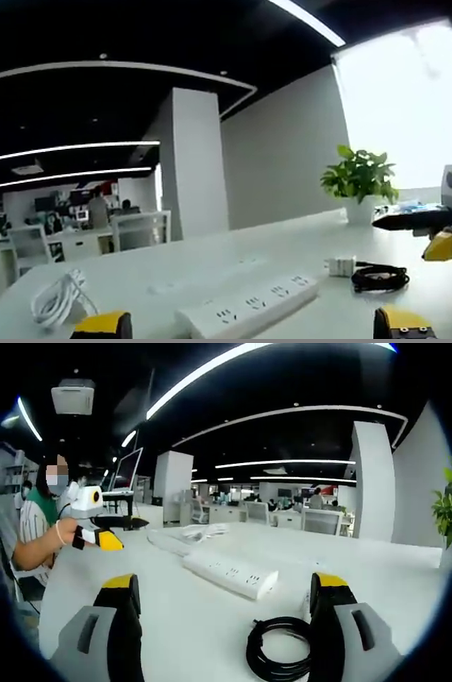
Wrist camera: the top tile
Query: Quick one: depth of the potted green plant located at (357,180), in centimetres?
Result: 82.1cm.
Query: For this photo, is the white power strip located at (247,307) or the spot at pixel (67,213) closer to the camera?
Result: The white power strip located at (247,307).
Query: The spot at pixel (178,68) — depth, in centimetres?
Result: 261.3cm.
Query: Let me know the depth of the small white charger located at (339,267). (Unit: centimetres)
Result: 33.6cm.
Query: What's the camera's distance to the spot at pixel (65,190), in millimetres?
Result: 4220mm.
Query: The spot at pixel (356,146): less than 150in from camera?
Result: Yes.
